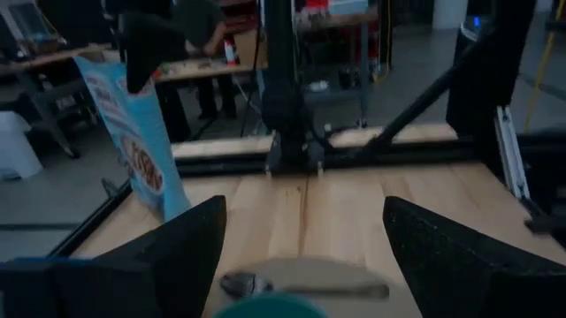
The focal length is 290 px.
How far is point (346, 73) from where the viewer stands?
113.80 inches

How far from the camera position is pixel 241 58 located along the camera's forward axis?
243.1cm

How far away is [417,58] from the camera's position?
4434 millimetres

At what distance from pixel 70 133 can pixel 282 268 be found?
4128 millimetres

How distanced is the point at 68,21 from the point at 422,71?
15.746 feet

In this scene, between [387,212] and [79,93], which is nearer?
[387,212]

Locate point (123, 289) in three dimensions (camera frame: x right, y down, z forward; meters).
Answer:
(-0.027, 0.022, 0.048)

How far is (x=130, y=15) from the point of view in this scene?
0.252 m

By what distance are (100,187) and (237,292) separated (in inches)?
105.99

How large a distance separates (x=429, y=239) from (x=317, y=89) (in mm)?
2566

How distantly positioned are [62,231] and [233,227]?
2173 mm

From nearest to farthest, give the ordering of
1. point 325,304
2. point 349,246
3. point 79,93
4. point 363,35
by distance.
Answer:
point 325,304, point 349,246, point 363,35, point 79,93

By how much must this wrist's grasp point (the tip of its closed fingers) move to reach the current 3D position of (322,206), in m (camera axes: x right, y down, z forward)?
(0.055, 0.059, 0.394)

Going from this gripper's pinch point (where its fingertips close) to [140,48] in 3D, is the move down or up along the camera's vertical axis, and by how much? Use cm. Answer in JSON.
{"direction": "up", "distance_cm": 14.2}

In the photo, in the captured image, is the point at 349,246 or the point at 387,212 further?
the point at 349,246

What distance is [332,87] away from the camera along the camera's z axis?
9.383 ft

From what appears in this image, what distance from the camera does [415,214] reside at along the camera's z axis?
8.7 cm

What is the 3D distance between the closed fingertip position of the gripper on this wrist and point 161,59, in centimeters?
29.7

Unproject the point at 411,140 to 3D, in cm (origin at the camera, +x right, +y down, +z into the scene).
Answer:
(28.8, -5.0, 64.9)

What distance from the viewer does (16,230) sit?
210.9cm

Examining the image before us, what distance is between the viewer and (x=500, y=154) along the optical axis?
0.491m

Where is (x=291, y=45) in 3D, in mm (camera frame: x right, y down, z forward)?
(11, -207, 509)

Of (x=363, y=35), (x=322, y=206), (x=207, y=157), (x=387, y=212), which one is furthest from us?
(x=363, y=35)

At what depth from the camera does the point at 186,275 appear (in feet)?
0.235

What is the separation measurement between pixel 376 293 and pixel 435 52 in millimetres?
5087

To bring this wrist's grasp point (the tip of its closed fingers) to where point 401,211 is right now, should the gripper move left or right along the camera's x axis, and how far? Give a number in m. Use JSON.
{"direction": "right", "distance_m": 0.028}

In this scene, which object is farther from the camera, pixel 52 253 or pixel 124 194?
pixel 124 194
